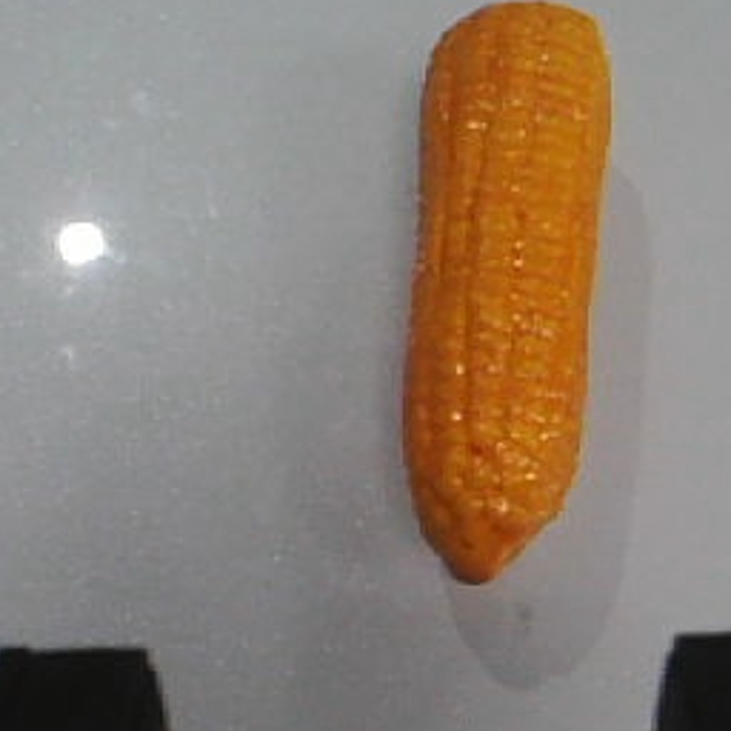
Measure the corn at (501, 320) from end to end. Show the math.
Actual size ≈ 13.1 cm
Endpoints: (483, 582), (524, 4)
Size in the image = √((524 - 483)² + (582 - 4)²) = 579 px
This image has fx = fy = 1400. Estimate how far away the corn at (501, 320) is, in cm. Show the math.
Depth = focal length × actual size / size in the image = 1400 × 13.1 / 579 = 31.7 cm
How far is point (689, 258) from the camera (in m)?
0.341
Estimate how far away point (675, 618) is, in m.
0.303
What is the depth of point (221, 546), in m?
0.312
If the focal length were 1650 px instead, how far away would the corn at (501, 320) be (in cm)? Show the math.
Depth = focal length × actual size / size in the image = 1650 × 13.1 / 579 = 37.3 cm
